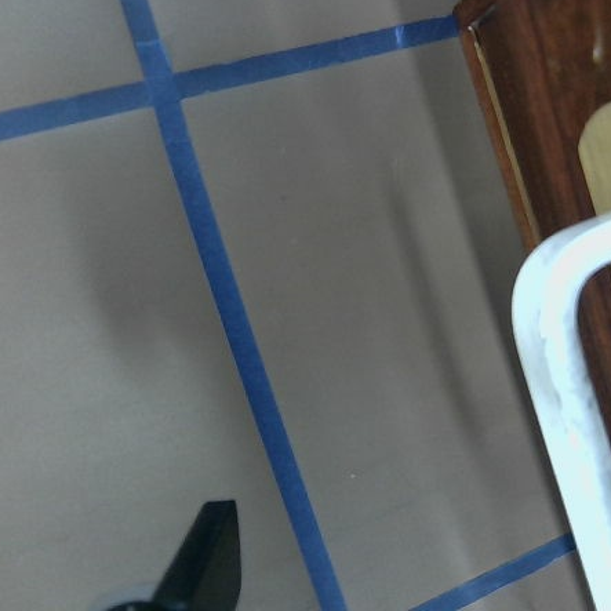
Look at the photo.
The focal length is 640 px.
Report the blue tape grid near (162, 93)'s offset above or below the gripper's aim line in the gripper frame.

Move the gripper 12cm up.

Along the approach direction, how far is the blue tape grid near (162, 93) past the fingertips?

Roughly 10cm ahead of the tips.

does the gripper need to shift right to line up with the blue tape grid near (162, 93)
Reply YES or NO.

NO

